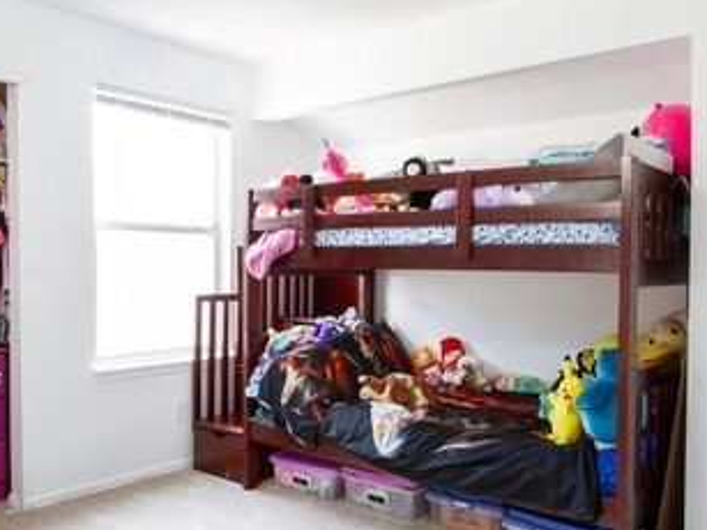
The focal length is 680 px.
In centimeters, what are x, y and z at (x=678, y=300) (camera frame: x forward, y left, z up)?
(324, -158, -18)

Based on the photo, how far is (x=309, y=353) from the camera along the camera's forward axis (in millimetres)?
3426

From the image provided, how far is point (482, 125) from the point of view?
3.71 m

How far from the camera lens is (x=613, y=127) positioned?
10.8 ft

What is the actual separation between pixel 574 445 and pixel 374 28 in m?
2.28

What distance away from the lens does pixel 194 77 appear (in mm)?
3975

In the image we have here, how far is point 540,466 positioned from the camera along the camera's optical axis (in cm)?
254

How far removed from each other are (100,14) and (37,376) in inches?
71.0

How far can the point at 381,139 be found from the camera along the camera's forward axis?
4.17 meters

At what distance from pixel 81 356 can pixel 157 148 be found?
1224 millimetres

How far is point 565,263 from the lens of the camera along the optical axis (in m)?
2.45

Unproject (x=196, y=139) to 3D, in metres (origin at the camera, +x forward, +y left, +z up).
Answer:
(4.06, 0.92, 0.73)

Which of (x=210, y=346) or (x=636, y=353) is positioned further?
(x=210, y=346)

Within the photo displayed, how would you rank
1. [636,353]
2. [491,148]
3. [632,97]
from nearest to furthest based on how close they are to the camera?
[636,353] < [632,97] < [491,148]

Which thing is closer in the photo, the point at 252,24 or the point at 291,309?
the point at 252,24

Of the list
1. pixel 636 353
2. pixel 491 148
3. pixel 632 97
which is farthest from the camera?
pixel 491 148

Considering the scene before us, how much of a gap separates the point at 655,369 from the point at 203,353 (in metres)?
2.50

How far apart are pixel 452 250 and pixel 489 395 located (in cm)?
109

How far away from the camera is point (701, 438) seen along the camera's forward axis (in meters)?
2.54

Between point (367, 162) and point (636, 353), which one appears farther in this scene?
point (367, 162)

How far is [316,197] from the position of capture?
325 cm

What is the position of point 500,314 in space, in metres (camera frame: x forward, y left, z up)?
(3.64, -0.80, -0.27)

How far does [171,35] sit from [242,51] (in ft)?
1.41
